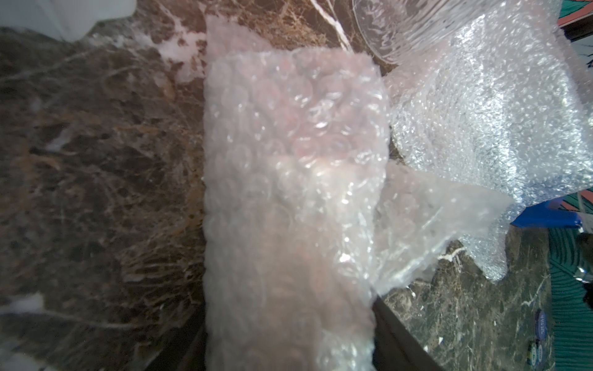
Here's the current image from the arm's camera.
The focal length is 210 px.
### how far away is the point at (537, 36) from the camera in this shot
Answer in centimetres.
Depth: 20.2 cm.

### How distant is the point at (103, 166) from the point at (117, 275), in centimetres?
4.3 cm or so.

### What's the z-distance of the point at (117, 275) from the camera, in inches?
Approximately 3.4 in.

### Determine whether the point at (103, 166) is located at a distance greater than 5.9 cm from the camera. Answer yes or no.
yes

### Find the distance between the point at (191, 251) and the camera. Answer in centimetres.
10.1 cm or so.

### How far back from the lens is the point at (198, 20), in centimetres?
Roughly 10.6 cm from the viewpoint.

